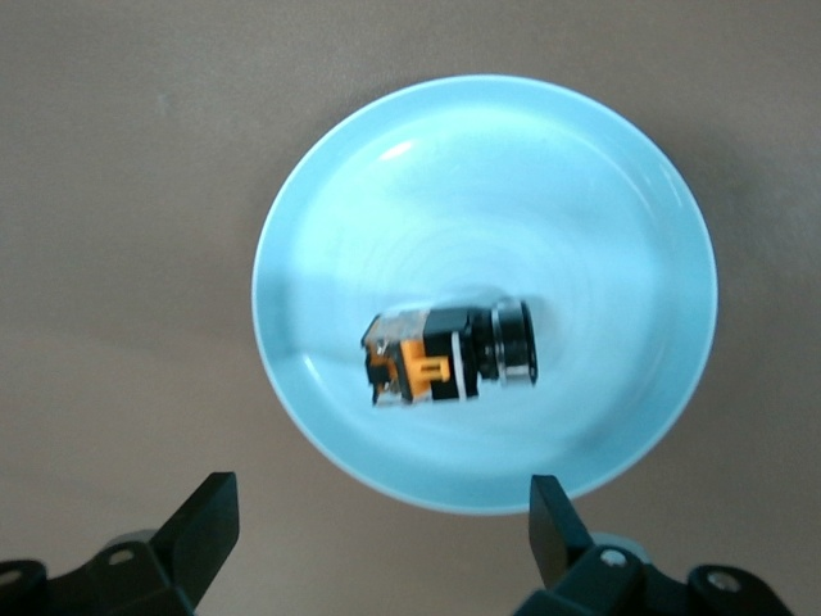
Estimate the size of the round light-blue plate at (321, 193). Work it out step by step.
Real size ≈ 18.4 cm
Edge pixels: (252, 295), (716, 295)
Apparent size = 716 - 252 = 464 px
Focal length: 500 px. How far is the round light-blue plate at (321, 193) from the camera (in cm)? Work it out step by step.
Depth = focal length * real size / apparent size = 500 * 18.4 / 464 = 19.8 cm
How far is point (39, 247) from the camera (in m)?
0.24
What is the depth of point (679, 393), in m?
0.20
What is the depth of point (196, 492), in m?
0.13
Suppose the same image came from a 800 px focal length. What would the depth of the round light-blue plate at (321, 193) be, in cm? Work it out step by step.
Depth = focal length * real size / apparent size = 800 * 18.4 / 464 = 31.7 cm
